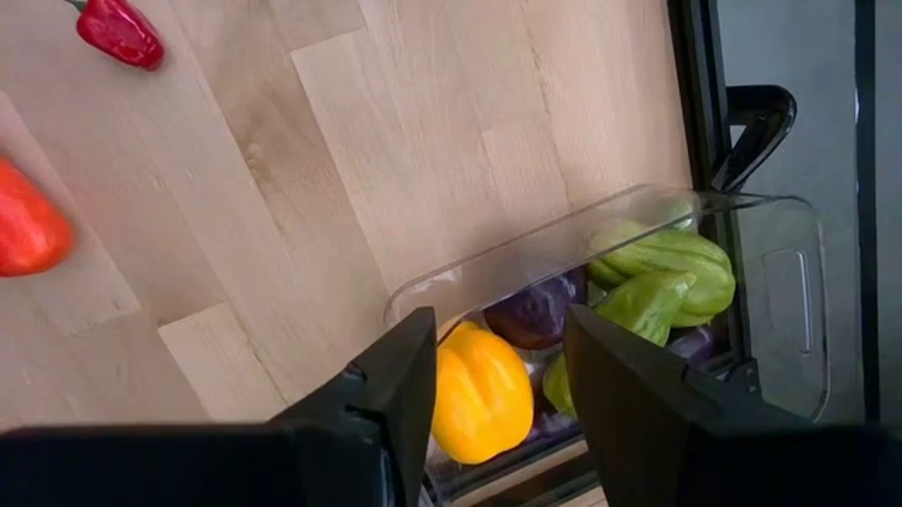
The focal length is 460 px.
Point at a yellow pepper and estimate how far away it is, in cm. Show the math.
Location: (484, 396)
Opposite edges: (478, 462), (489, 332)
Size in pixels = √((489 - 478)² + (462 - 332)²) = 130 px
Physical size ≈ 7.8 cm
Depth = focal length × physical size / size in pixels = 460 × 7.8 / 130 = 27.6 cm
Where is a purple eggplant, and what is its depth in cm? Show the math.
Location: (524, 318)
Opposite edges: (501, 336), (585, 293)
Size in pixels = √((585 - 501)² + (336 - 293)²) = 94 px
Physical size ≈ 6.1 cm
Depth = focal length × physical size / size in pixels = 460 × 6.1 / 94 = 29.9 cm
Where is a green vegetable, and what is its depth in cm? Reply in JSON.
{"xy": [671, 251], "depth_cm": 29.5}
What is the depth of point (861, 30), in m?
1.336
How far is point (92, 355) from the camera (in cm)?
27.9
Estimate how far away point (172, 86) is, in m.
0.250
